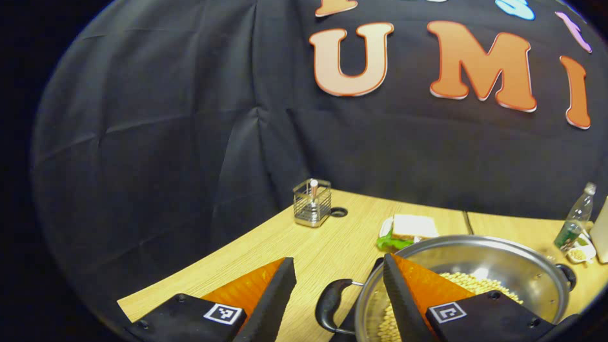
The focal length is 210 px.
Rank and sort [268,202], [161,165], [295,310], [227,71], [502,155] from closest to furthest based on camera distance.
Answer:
[295,310], [502,155], [161,165], [227,71], [268,202]

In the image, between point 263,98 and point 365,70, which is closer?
point 365,70

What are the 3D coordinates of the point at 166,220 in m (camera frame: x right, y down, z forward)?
(-0.485, 0.191, 0.581)

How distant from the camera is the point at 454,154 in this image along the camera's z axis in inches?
19.58

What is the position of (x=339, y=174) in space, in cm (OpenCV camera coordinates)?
(13.5, 1.6, 78.6)

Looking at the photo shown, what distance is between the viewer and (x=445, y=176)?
53.8 centimetres

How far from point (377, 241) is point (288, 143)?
57.5 cm

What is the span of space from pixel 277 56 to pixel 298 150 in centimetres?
47.6

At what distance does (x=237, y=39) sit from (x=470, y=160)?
1002mm

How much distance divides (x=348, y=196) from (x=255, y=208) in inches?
16.81

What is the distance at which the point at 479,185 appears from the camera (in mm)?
474

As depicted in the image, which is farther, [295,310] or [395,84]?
[395,84]

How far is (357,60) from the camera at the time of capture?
584 mm

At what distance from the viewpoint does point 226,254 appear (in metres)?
0.426

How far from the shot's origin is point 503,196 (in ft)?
1.392

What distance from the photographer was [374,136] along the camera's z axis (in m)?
0.644

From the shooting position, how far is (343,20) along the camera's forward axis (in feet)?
1.820
